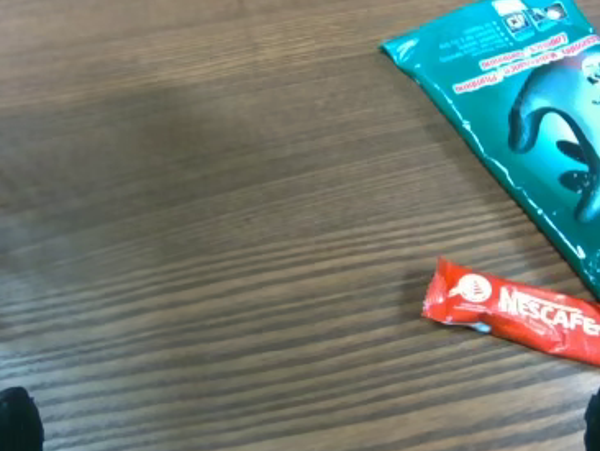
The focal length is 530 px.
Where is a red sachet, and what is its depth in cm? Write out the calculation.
Location: (564, 325)
Endpoints: (545, 351), (561, 295)
Size in pixels = √((561 - 545)² + (351 - 295)²) = 58 px
Physical size ≈ 2.8 cm
Distance from the camera = focal length × physical size / size in pixels = 530 × 2.8 / 58 = 25.6 cm
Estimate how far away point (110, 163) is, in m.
0.292
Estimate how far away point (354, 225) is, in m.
0.277
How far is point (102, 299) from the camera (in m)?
0.254
